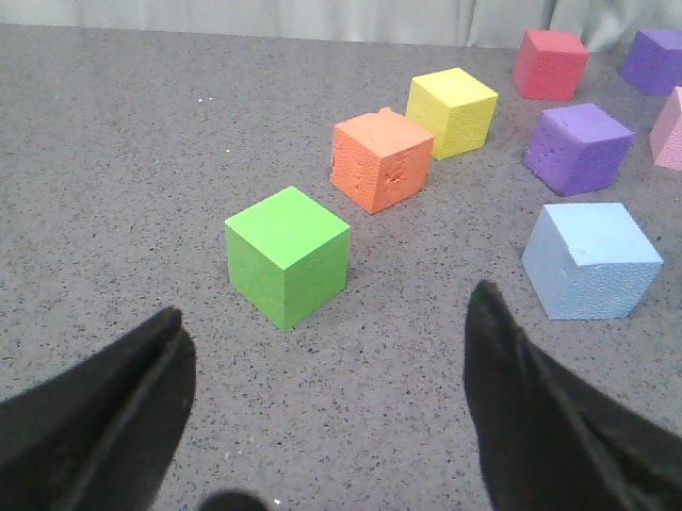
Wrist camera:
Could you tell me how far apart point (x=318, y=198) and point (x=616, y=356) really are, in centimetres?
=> 26.0 cm.
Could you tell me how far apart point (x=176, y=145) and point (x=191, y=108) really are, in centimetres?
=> 7.3 cm.
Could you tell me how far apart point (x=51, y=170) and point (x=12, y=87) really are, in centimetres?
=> 17.7 cm.
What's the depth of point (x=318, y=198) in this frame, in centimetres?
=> 46.5 cm.
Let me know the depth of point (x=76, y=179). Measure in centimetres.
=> 46.4 cm.
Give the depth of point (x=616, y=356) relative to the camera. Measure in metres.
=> 0.359 m.
